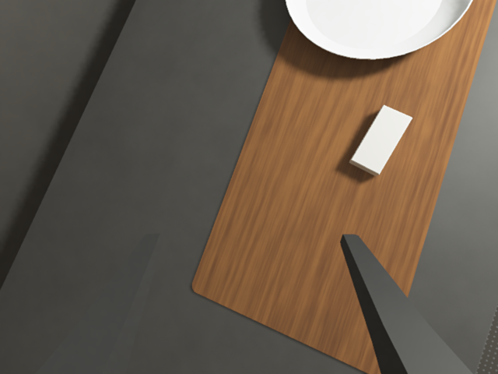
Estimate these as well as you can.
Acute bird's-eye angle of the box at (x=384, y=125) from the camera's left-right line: 58 degrees
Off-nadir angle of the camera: 14 degrees
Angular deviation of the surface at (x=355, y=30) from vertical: 90 degrees
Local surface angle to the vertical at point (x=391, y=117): 90 degrees
